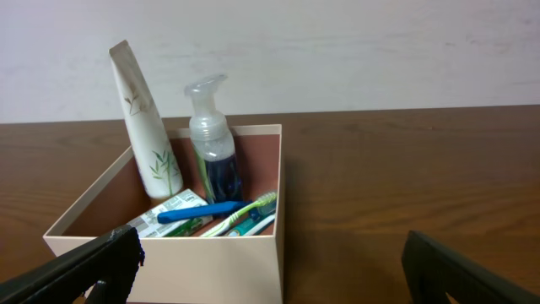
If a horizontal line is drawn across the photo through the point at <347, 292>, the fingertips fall above it.
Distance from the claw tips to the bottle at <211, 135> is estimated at 21.1 cm.
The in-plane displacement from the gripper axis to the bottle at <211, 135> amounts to 6.1 cm left and 3.5 cm down.
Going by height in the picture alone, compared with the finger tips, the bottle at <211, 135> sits higher.
